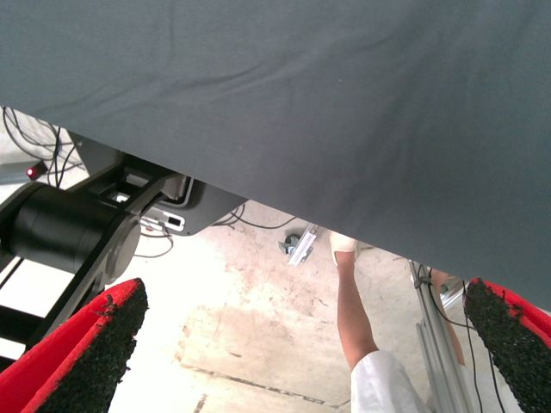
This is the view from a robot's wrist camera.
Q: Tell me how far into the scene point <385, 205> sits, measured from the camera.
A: roughly 24.4 centimeters
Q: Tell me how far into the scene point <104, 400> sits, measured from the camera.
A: roughly 7.5 centimeters
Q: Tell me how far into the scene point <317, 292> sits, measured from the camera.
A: roughly 147.2 centimeters
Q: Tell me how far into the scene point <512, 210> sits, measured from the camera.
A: roughly 23.5 centimeters
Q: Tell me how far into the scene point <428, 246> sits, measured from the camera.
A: roughly 26.2 centimeters
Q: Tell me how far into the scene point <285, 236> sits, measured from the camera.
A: roughly 129.2 centimeters
